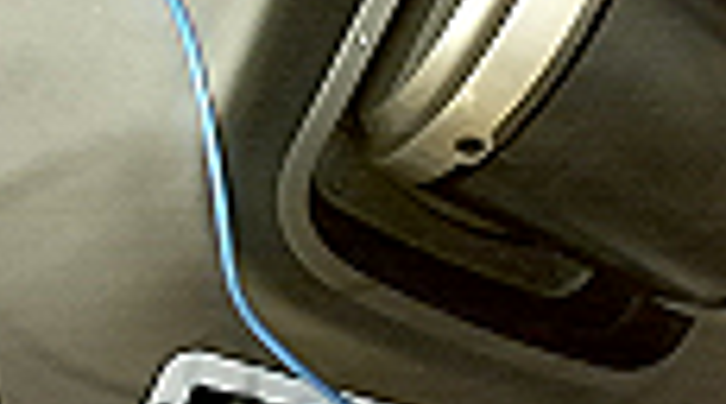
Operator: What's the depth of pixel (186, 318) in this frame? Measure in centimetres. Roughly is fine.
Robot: 23 cm
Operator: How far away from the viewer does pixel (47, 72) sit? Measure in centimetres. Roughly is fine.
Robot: 20 cm
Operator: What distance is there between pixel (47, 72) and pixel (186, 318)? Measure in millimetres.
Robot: 100 mm
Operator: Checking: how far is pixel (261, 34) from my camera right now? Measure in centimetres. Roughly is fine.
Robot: 21 cm
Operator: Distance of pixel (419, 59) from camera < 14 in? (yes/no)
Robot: yes
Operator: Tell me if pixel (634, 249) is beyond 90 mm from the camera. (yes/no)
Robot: yes
